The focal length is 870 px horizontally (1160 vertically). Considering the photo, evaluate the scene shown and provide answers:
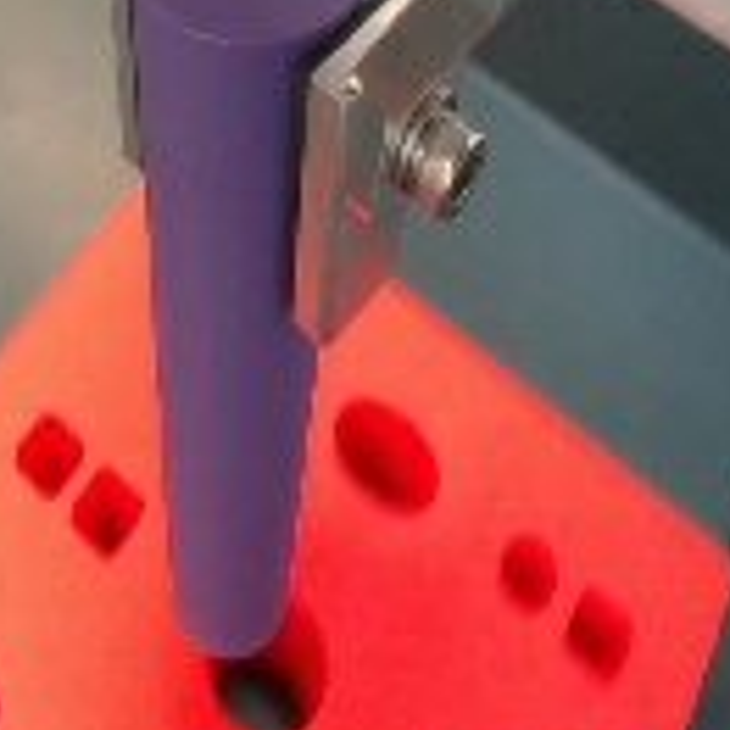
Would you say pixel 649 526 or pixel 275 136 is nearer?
pixel 275 136

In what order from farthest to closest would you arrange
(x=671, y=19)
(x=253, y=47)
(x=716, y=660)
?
(x=671, y=19)
(x=716, y=660)
(x=253, y=47)

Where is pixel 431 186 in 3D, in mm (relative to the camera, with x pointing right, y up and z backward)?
(8, 18, -117)

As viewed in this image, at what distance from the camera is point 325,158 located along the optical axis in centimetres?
11.5

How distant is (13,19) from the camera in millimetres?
417

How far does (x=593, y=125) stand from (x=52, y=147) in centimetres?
25.9

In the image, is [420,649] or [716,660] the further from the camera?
[716,660]

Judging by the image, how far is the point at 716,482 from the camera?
0.383 metres

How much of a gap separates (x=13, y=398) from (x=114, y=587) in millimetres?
62

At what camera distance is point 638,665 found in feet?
0.936

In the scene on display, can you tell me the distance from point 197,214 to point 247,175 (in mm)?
10

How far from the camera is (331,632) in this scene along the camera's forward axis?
0.880 feet

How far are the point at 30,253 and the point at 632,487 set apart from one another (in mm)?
249

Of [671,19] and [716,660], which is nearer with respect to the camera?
[716,660]

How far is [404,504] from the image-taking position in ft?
1.063

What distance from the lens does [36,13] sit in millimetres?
422

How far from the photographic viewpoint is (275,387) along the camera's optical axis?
158 mm

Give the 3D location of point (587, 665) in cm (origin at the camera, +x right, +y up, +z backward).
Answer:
(7.2, -7.5, -30.4)

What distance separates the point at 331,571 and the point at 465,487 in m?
0.052

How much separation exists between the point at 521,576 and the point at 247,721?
3.93 inches

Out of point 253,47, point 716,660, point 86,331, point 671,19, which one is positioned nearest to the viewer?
point 253,47

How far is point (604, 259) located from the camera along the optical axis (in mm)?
423

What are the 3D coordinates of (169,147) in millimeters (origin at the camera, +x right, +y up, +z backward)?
(-28, 24, -124)
